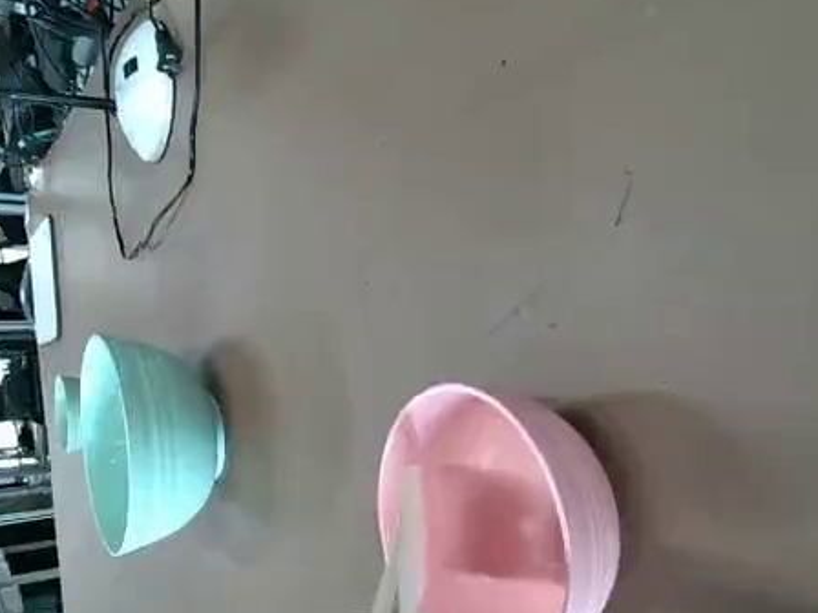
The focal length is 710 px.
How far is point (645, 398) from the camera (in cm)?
27.0
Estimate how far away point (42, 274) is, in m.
1.454
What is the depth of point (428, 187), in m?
0.372
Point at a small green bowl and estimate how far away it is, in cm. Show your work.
Location: (152, 427)
Opposite edges: (142, 345), (166, 536)
Size in the image = √((166 − 142)² + (536 − 345)²) = 193 px
Physical size ≈ 16.7 cm
Depth = focal length × physical size / size in the image = 710 × 16.7 / 193 = 61.4 cm
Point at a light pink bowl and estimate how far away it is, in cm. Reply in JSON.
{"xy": [517, 497], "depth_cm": 31.6}
